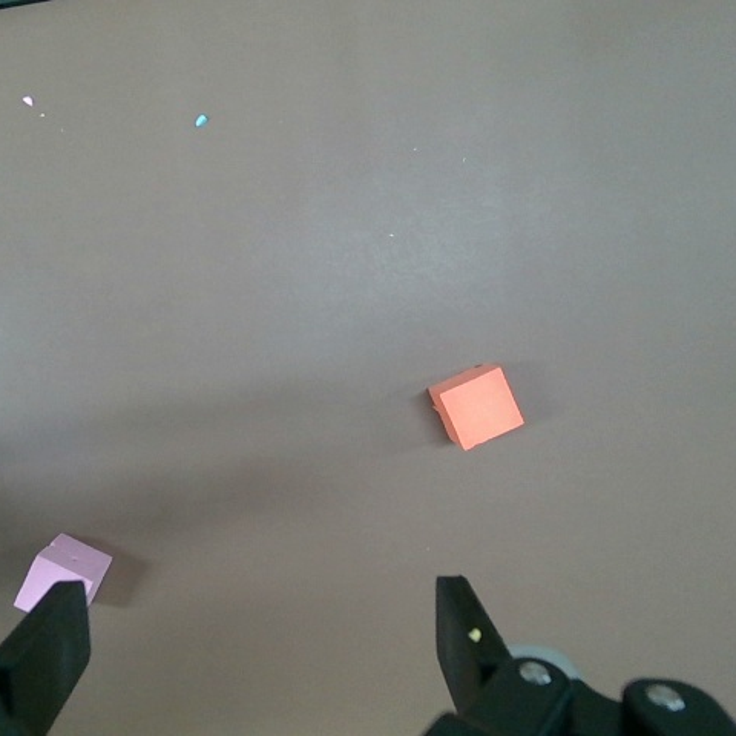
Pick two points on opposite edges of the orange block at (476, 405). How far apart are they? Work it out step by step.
Actual size ≈ 6.7 cm
Endpoints: (443, 421), (509, 390)
Size in pixels = √((509 − 443)² + (421 − 390)²) = 73 px
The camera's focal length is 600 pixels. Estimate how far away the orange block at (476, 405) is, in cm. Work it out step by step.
Distance = focal length × actual size / size in pixels = 600 × 6.7 / 73 = 55.1 cm
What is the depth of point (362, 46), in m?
0.577
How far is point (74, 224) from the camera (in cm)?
60.3
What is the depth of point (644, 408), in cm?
60.2
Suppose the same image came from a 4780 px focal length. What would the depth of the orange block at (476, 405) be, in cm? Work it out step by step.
Distance = focal length × actual size / size in pixels = 4780 × 6.7 / 73 = 438.7 cm
